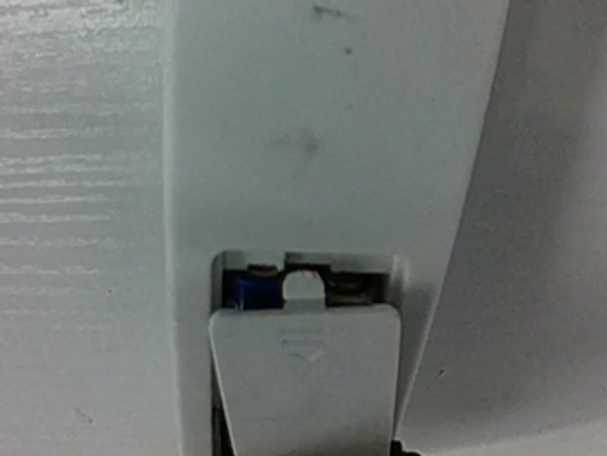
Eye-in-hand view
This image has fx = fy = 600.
Looking through the camera, pixel (373, 126) is about 0.07 metres away.
As the crow flies, the small white cover at (303, 418) to pixel (75, 322) is 0.04 metres.
The distance from pixel (105, 192) to pixel (373, 126) is 0.04 metres.
Between pixel (506, 423) and pixel (190, 347), the distance is 0.08 metres.
distance from pixel (553, 331) to pixel (86, 373) is roughly 0.09 metres
From the lens, the small white cover at (303, 418) is about 0.08 metres away.
Of pixel (105, 192) and pixel (506, 423), the camera is farther from pixel (506, 423).
Along the camera's viewing axis, pixel (75, 322) is 0.10 metres out.
